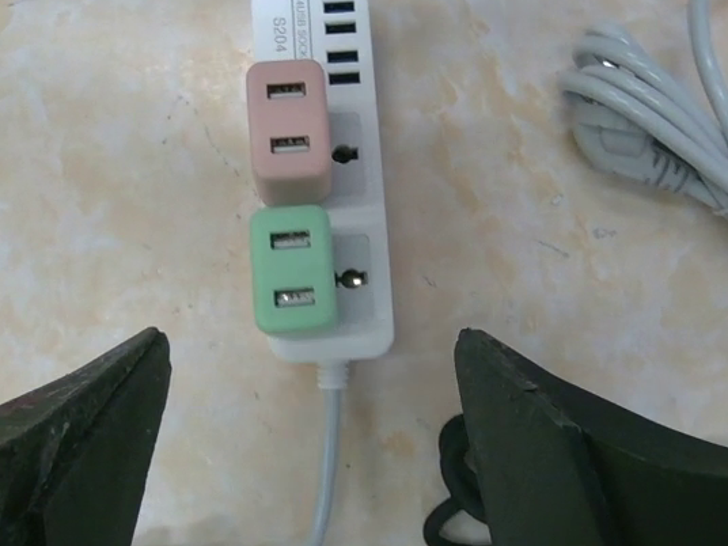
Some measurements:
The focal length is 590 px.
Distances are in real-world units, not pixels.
> How far would I have to move to get from the spot at column 347, row 395 to the spot at column 308, row 518 in a straight line?
~53 millimetres
> which is nearer, the spot at column 599, row 205 or the spot at column 299, row 344
The spot at column 299, row 344
> how far away is the spot at column 16, row 292 from the spot at column 419, row 370
~179 millimetres
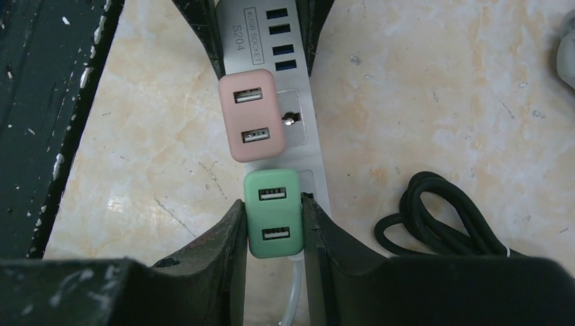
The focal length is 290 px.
> How far would I have to move to get from the spot at column 169, row 245 to the spot at column 318, row 94 in a straight line?
~150 millimetres
> which is nearer, the spot at column 287, row 123 or the spot at column 318, row 94
The spot at column 287, row 123
> how far away is the spot at column 213, row 85 from the spot at column 473, row 136
~193 millimetres
